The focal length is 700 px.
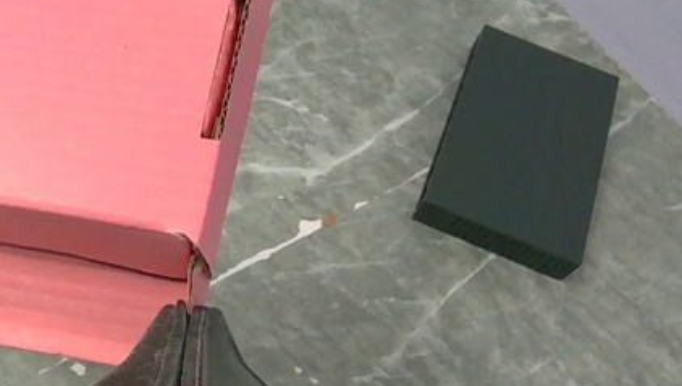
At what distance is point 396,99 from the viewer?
508mm

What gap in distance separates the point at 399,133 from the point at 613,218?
0.495ft

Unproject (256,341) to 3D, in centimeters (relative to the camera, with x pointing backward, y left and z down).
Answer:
(-39.6, 4.9, 8.5)

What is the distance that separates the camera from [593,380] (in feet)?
1.432

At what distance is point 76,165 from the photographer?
0.135 metres

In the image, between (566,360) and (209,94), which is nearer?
(209,94)

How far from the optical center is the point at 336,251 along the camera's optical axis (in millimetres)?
437

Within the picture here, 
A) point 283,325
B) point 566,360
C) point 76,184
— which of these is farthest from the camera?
point 566,360

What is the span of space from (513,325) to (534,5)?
0.891ft

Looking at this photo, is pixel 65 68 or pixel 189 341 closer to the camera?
pixel 189 341

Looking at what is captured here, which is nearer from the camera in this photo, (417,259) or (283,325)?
(283,325)

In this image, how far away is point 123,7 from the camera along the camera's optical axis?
14.9 centimetres

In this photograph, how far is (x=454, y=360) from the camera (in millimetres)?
420

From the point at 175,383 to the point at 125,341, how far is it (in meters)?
0.061

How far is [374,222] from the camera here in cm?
45.4

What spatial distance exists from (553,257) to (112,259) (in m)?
0.345

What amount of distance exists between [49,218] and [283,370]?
0.902 ft

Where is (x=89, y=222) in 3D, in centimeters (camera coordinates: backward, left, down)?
(-13.4, 5.0, 0.6)

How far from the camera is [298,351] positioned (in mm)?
399

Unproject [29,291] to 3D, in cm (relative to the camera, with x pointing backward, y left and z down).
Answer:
(-15.1, 7.1, 2.3)

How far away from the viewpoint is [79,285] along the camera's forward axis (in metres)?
0.153

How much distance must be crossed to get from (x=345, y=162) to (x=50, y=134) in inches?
13.37

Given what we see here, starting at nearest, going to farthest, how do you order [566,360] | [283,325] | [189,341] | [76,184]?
1. [189,341]
2. [76,184]
3. [283,325]
4. [566,360]
